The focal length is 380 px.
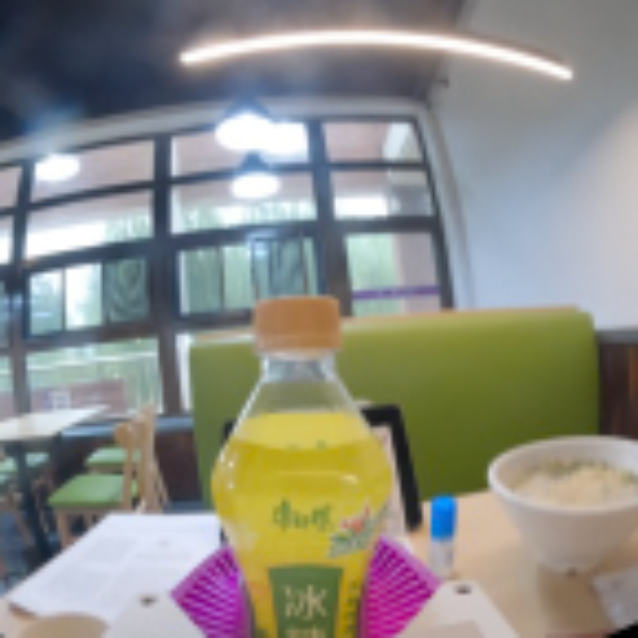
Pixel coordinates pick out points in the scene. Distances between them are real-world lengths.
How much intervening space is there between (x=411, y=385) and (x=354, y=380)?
15.9 cm

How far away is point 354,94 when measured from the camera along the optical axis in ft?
9.556

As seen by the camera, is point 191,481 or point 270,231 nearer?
point 191,481

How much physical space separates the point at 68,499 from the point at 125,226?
221.8cm

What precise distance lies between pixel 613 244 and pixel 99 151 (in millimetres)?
3676

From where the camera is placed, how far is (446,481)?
0.986 meters

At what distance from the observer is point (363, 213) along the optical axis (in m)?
3.070

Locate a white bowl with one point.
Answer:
(578, 495)

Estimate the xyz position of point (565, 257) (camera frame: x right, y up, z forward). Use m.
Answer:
(1.164, 0.341, 1.537)

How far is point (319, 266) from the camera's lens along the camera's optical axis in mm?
2987

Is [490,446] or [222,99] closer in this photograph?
[490,446]

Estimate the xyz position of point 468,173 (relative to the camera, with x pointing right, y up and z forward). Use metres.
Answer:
(1.077, 1.092, 2.510)

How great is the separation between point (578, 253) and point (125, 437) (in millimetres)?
2167

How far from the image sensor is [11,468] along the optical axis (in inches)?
65.57

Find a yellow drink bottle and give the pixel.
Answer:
[301,517]

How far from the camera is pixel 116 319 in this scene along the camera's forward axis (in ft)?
8.976

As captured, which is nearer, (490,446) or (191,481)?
(490,446)

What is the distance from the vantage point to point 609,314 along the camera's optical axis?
124.1 centimetres

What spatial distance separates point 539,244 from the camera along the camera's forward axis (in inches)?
69.91
